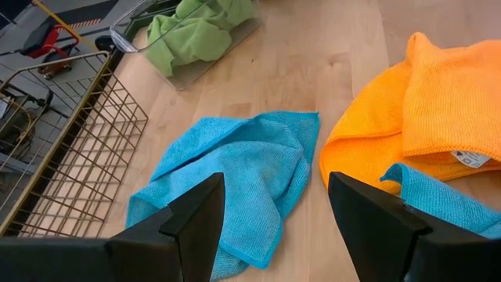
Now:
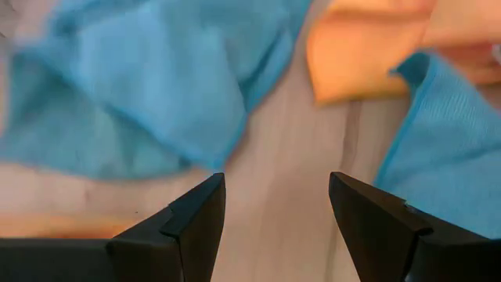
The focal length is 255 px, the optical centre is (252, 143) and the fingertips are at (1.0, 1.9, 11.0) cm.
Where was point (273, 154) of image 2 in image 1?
[307, 251]
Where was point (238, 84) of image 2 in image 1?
[272, 200]
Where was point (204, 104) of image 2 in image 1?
[251, 217]
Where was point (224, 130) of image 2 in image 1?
[267, 235]
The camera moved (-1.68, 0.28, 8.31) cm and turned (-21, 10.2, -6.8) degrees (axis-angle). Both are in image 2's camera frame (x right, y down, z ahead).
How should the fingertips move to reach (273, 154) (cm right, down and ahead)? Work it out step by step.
In image 1: (307, 251)
Lens distortion: small
Corrected for the turn = (307, 251) rotated by (21, -10.2, 6.8) degrees = (251, 153)
Disparity in x = 251 − 273 = -22 px
Pixels from centre = 251 − 252 = -1 px
Depth = (focal length × move right − pixels from centre × move ahead) ÷ disparity = (255 × (-1.68) − (-1) × 8.31) ÷ (-22) = (-428.4 − (-8.31)) ÷ (-22) = -420.09 ÷ (-22) = 19.1 cm
Right of the camera = (x − centre x) × depth ÷ focal length = (273 − 252) × 19.1 ÷ 255 = 1.6 cm
Down from the camera = (y − centre y) × depth ÷ focal length = (154 − 143) × 19.1 ÷ 255 = 0.8 cm
Offset = (right, down, depth) − fingertips = (1.6, 0.8, 19.1) − (1.0, 1.9, 11.0) = (0.6, -1.1, 8.1) cm
Would the fingertips close on that exact spot? no
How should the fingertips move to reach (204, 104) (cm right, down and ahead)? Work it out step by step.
In image 1: (251, 217)
Lens distortion: small
Corrected for the turn = (251, 217) rotated by (21, -10.2, 6.8) degrees = (202, 119)
Disparity in y = 119 − 104 = 15 px
Pixels from centre = 119 − 143 = -24 px
Depth = (focal length × move down − pixels from centre × move ahead) ÷ disparity = (255 × 0.28 − (-24) × 8.31) ÷ 15 = (71.4 − (-199.44)) ÷ 15 = 270.84 ÷ 15 = 18.1 cm
Right of the camera = (x − centre x) × depth ÷ focal length = (204 − 252) × 18.1 ÷ 255 = -3.4 cm
Down from the camera = (y − centre y) × depth ÷ focal length = (104 − 143) × 18.1 ÷ 255 = -2.8 cm
Offset = (right, down, depth) − fingertips = (-3.4, -2.8, 18.1) − (1.0, 1.9, 11.0) = (-4.4, -4.7, 7.1) cm
Would the fingertips close on that exact spot? no
